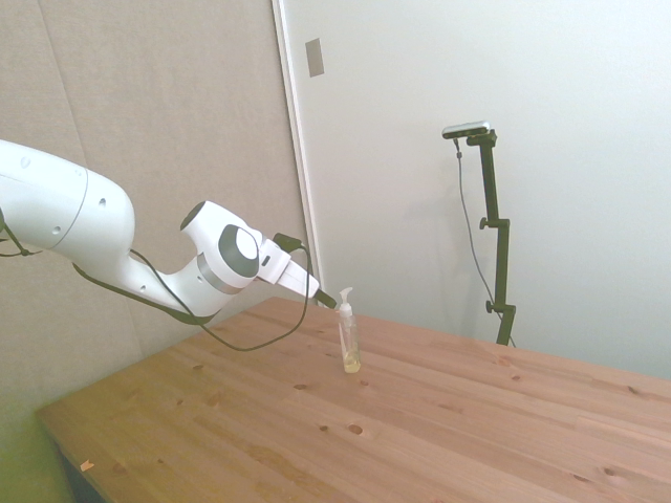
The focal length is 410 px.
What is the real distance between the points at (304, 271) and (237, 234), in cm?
14.9
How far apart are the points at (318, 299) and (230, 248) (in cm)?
25.3
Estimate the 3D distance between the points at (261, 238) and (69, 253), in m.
0.338
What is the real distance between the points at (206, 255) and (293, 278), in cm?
16.7
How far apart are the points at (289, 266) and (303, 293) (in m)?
0.058
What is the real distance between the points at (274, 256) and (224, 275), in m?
0.125
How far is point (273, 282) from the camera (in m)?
0.748
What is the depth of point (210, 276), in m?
0.659
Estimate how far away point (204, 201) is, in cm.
71.9
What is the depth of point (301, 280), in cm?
76.6
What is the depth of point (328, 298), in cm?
86.8
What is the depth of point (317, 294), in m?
0.842
